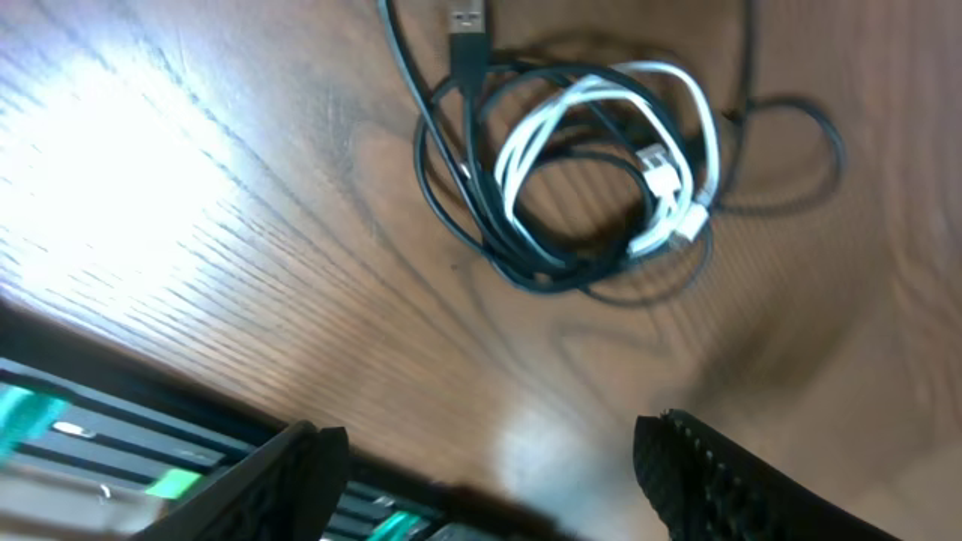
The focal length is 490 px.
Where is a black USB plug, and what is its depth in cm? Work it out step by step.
Pixel: (478, 54)
Opposite edges: (450, 51), (490, 51)
Span in pixels = 490 − 450 = 40 px
Physical span ≈ 1.7 cm
Depth = focal length × physical span / span in pixels = 490 × 1.7 / 40 = 20.8 cm
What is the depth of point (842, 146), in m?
0.290
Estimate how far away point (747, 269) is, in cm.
33.0
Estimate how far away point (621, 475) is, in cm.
44.6
